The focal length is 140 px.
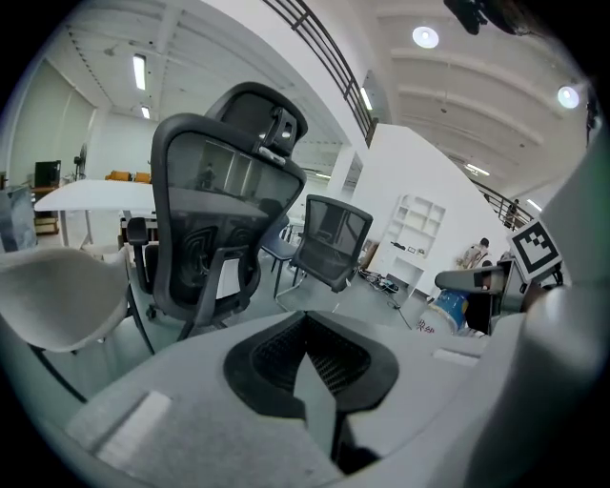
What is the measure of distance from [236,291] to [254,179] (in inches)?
16.53

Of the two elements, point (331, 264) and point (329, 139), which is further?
point (329, 139)

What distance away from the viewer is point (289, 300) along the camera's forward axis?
1.313 metres

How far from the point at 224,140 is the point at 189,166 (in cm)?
9.8

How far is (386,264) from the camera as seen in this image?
100.78 inches

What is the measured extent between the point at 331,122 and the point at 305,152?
2390 mm

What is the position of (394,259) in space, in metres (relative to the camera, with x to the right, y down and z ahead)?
(1.741, 0.354, 2.492)

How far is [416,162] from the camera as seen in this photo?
2449 mm

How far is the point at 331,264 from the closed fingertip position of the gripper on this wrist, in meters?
0.956

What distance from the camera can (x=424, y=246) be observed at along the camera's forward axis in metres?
2.433

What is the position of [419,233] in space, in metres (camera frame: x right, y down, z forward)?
(2.389, -0.169, 2.491)

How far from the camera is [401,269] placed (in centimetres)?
266.0

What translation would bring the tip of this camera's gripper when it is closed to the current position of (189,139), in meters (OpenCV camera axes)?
(-0.242, -0.263, 0.104)

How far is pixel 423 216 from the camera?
95.83 inches

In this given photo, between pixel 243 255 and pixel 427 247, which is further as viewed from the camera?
pixel 427 247

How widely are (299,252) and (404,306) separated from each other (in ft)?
6.578

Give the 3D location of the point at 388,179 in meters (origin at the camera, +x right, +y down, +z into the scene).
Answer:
(1.921, -1.391, 2.841)

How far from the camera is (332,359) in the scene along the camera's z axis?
76 mm

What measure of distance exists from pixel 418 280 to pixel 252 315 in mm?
3026

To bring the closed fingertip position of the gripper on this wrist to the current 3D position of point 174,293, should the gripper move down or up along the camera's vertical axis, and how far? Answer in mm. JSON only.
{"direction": "down", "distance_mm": 125}

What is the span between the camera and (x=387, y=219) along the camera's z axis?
112.54 inches

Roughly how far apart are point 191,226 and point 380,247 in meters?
2.944

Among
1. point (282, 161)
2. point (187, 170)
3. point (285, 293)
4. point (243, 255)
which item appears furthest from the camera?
point (285, 293)

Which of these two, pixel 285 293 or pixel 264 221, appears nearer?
pixel 264 221

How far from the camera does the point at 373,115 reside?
10.051 feet

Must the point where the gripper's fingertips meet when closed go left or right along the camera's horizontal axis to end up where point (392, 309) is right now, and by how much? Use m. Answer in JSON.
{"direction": "right", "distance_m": 1.235}

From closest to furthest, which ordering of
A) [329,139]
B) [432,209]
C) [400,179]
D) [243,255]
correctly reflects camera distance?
[243,255] → [432,209] → [400,179] → [329,139]
